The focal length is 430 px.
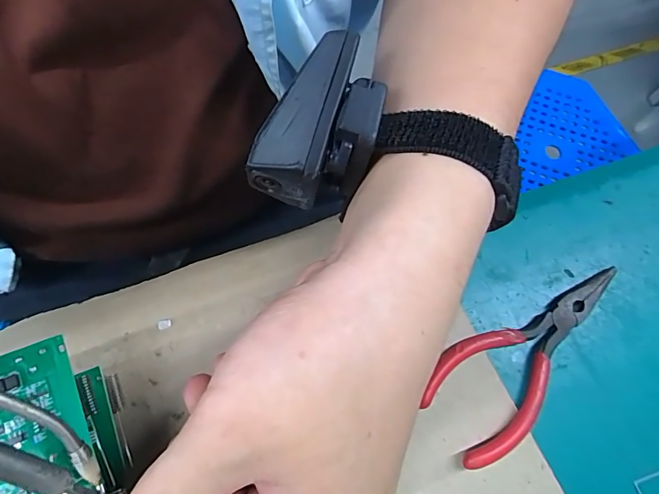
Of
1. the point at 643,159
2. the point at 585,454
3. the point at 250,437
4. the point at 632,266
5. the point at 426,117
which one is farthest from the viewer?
the point at 643,159

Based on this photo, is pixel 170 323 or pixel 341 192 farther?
pixel 170 323

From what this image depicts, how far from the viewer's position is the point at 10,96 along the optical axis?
20.6 cm

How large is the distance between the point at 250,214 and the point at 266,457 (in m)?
0.249

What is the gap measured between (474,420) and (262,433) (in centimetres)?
12.9

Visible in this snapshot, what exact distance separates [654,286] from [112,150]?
0.303m

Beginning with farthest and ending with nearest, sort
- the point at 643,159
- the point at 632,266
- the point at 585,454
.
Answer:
the point at 643,159, the point at 632,266, the point at 585,454

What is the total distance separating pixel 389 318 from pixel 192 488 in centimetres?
7.0

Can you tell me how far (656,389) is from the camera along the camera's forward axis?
21.6 centimetres

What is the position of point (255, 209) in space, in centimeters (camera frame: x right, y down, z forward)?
(-5.8, -3.0, 33.9)

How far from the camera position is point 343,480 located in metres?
0.120

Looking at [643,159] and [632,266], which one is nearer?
[632,266]

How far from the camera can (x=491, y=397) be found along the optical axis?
208 millimetres

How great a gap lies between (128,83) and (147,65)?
14mm

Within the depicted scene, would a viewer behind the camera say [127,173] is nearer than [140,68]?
No

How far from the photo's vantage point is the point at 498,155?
15.4 centimetres

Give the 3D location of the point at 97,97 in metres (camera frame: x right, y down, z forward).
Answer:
(-0.116, -0.074, 0.215)

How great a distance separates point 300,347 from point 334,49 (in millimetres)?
120

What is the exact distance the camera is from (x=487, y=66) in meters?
0.175

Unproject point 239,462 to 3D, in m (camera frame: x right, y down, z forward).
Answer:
(-0.024, 0.057, 0.114)

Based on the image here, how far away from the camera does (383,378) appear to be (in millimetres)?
123

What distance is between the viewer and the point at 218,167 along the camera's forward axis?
26.6cm

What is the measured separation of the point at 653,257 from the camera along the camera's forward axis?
0.784ft
